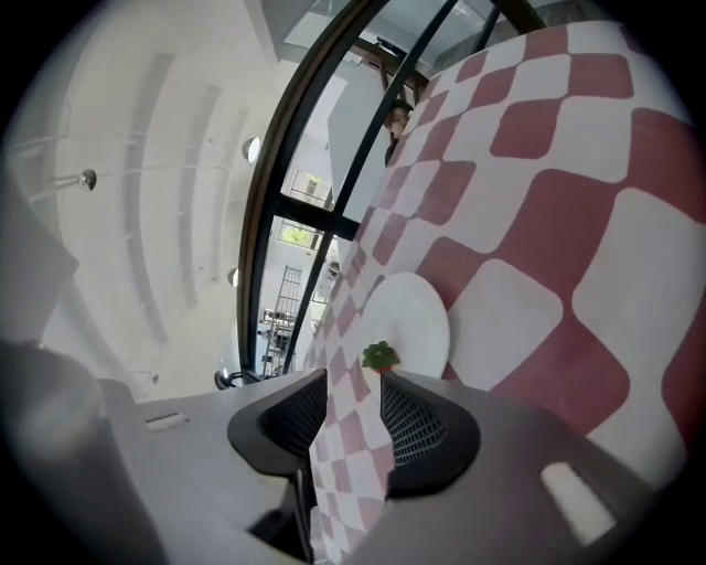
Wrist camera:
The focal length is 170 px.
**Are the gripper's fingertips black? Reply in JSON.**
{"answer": "yes"}

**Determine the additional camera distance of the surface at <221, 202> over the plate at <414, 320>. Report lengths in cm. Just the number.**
325.0

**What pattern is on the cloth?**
red and white checks

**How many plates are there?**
There is one plate.

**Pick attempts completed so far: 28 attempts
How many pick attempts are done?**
28 attempts have been completed.

